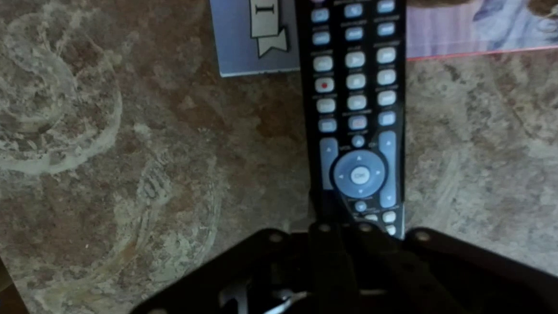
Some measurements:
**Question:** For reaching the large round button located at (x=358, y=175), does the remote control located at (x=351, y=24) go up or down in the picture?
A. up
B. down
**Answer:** B. down

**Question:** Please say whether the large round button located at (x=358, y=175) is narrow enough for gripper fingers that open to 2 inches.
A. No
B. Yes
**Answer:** B. Yes

